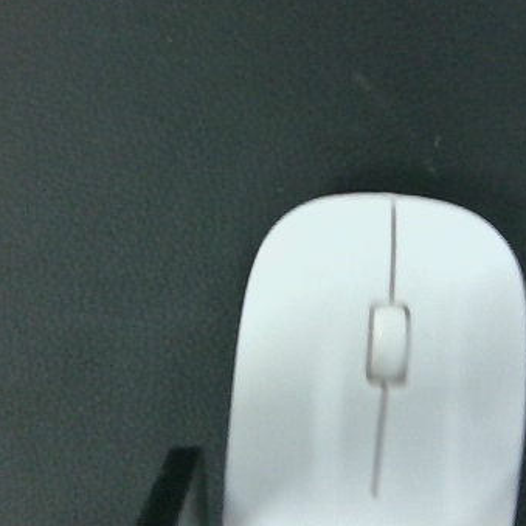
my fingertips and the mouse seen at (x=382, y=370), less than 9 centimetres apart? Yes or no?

yes

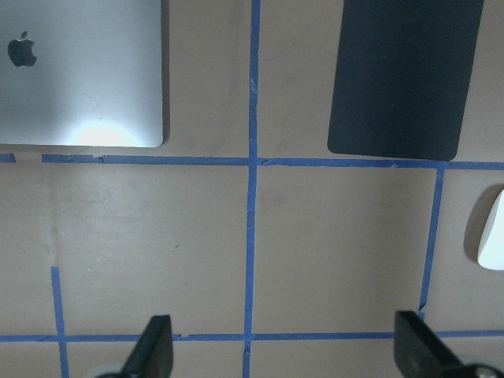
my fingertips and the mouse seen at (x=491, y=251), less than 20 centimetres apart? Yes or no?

no

